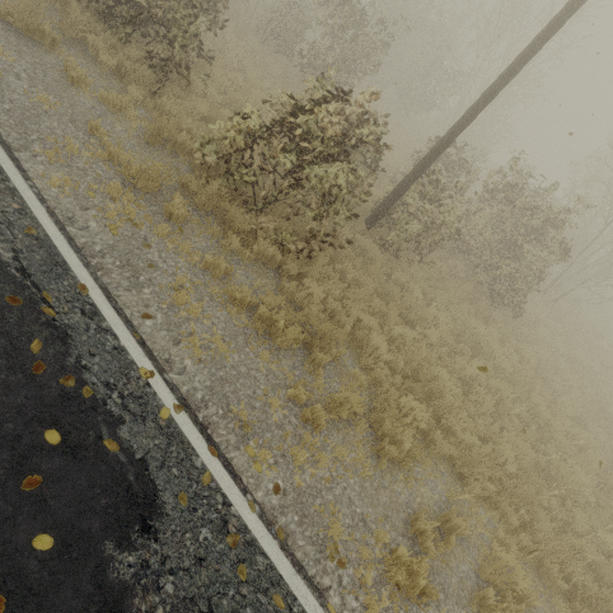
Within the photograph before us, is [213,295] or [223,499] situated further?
[213,295]

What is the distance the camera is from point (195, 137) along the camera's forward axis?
8930 mm

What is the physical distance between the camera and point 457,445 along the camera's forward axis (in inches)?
294

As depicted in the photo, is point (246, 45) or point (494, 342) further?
point (246, 45)

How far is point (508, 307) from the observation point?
13.5 m

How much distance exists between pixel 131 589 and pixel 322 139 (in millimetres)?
6298

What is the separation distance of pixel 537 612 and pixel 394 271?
6768 millimetres

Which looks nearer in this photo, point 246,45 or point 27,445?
point 27,445

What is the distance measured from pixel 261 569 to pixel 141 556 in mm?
1211

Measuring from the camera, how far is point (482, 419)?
8343mm

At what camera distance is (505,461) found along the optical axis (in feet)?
25.7

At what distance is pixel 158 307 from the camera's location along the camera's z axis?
548 centimetres

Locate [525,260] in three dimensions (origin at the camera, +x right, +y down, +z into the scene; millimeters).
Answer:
(6546, -1427, 12520)

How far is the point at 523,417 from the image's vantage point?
10.0 m

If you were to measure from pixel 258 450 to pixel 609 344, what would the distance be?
18835 millimetres

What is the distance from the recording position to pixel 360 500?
18.4 feet

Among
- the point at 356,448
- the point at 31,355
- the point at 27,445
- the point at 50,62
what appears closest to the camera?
the point at 27,445

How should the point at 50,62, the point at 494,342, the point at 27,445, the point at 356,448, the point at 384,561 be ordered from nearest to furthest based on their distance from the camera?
the point at 27,445 < the point at 384,561 < the point at 356,448 < the point at 50,62 < the point at 494,342

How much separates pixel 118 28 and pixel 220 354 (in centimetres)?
895

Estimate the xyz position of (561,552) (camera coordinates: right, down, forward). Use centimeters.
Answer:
(408, 394, 703)

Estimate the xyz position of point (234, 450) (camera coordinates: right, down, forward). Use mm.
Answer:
(-857, 1686, 4856)

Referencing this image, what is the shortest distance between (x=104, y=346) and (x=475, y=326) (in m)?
9.01

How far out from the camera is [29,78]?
6789mm
